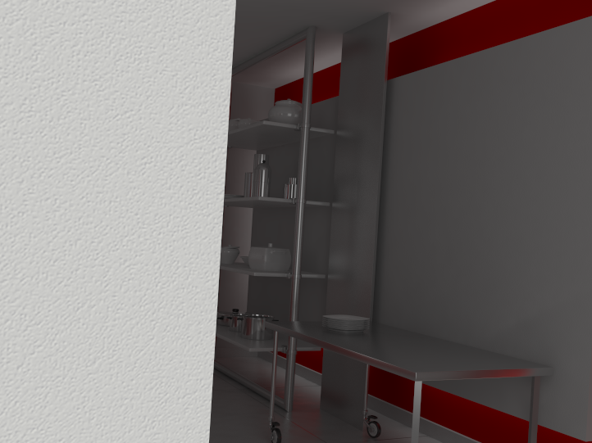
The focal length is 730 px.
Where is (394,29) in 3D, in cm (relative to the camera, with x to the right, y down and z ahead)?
(66, -128, 485)

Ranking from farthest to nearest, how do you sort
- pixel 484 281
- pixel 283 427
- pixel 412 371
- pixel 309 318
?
1. pixel 309 318
2. pixel 283 427
3. pixel 484 281
4. pixel 412 371

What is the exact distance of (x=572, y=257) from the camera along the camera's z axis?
121 inches

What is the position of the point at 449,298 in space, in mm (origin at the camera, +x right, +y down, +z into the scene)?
(823, 413, 3846)

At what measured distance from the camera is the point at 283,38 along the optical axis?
5.28 metres

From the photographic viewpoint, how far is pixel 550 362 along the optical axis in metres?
3.14

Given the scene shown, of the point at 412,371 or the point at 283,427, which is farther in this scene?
the point at 283,427

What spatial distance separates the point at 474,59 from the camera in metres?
3.80

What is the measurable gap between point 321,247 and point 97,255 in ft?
14.9

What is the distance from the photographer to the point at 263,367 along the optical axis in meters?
6.47

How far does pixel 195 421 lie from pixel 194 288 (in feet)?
0.48

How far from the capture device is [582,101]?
3085mm

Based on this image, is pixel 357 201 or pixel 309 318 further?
pixel 309 318

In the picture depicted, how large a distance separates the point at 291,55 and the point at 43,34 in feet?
16.9

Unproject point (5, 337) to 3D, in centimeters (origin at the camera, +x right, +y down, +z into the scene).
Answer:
(-28, 11, 72)

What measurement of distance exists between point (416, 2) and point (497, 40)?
21.2 inches

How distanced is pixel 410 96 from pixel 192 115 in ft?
12.1

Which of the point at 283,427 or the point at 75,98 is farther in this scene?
the point at 283,427

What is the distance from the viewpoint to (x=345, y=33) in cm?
501

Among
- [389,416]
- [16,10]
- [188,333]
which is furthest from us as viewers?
[389,416]

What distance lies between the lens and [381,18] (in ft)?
15.0

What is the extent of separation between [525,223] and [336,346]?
1057 millimetres

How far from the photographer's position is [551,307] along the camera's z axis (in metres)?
3.17
